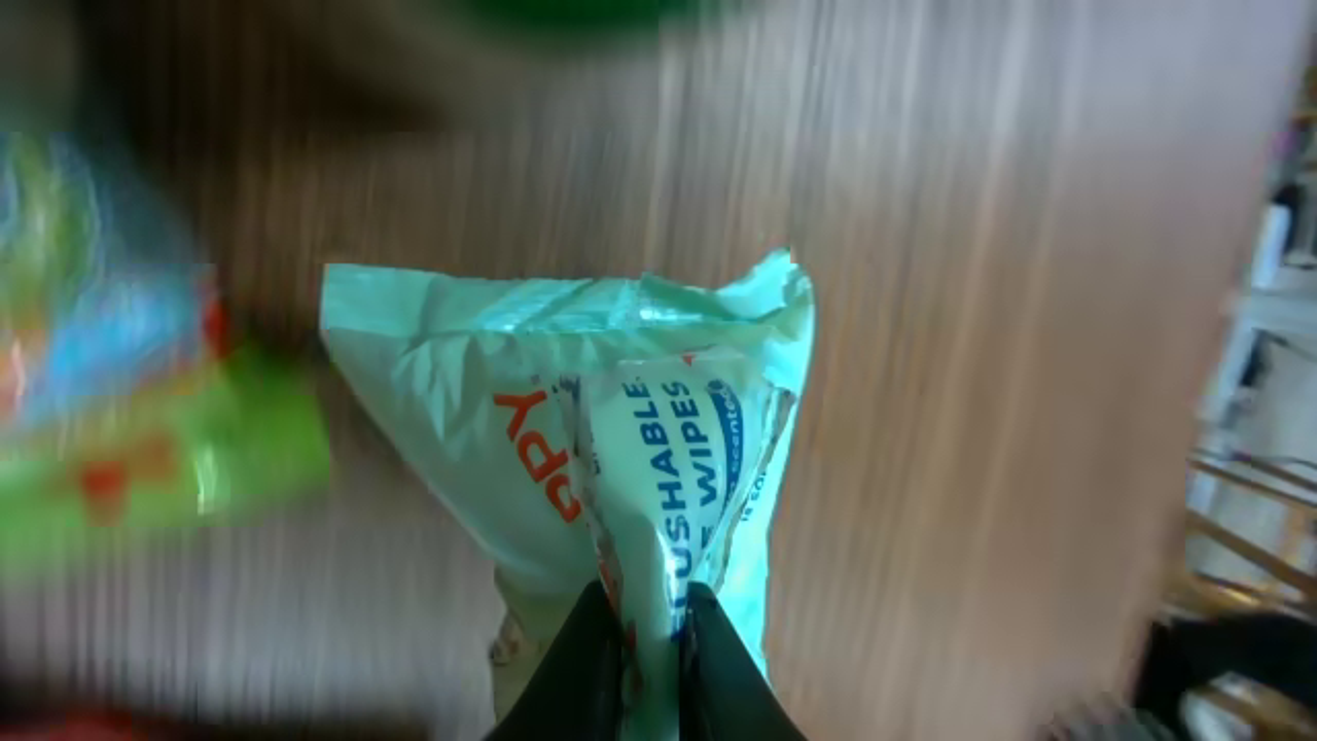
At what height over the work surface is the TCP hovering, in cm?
~10.4 cm
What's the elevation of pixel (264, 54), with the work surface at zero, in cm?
~0.0 cm
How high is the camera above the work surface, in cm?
~17.8 cm
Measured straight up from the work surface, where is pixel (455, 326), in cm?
~7.4 cm
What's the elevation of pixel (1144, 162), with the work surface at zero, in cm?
~0.0 cm
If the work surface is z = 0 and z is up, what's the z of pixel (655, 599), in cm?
~11.8 cm
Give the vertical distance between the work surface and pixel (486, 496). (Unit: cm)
~9.0 cm
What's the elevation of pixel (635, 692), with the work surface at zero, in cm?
~11.8 cm
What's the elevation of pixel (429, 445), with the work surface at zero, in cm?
~8.2 cm
